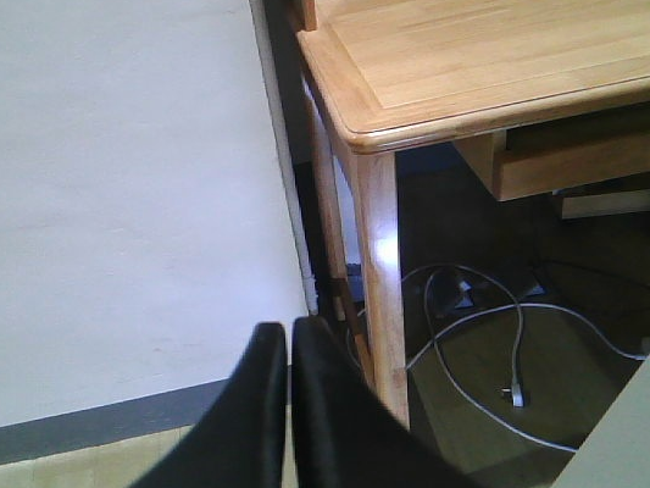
Operator: Farther one, the point at <537, 344> or the point at <582, 26>?
Robot: point at <537, 344>
Operator: Estimate how far the point at <537, 344> lies from the point at <582, 26> in the physical scene. (in cm)
Robot: 80.0
Operator: how far away is the point at <351, 283> from the camera in this shot
(in cm)
Robot: 140.8
Operator: 43 centimetres: is the point at <601, 45> farther than that from the camera? (yes/no)
Robot: yes
Operator: At what distance from the camera does the point at <495, 309> appear? (in cm)
Robot: 141.0
Operator: The point at <10, 306>: more than 200 centimetres from the lens or not? (yes/no)
Robot: no
Operator: From where this photo was taken, how far away is the point at <59, 292>? (in cm)
Robot: 96.7
